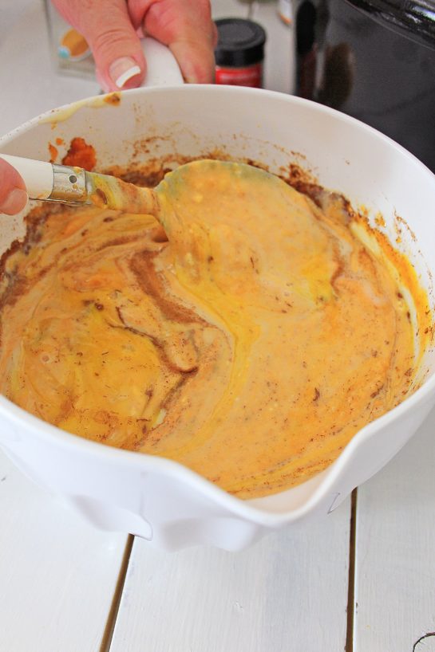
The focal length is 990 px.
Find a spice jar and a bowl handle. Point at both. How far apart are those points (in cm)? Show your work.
Spice jar: pixel (239, 53), depth ≈ 82.8 cm
Bowl handle: pixel (160, 64), depth ≈ 71.8 cm
Difference in the image plane ≈ 7.2 cm
Depth difference = 82.8 - 71.8 = 11.0 cm
Straight-line distance = sqrt(difference in the image plane^2 + depth difference^2) = sqrt(7.2^2 + 11.0^2) = 13.1 cm
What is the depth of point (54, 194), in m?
0.64
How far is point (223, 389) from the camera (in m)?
0.67
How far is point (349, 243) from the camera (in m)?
0.74
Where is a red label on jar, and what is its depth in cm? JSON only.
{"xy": [240, 76], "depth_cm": 84.8}
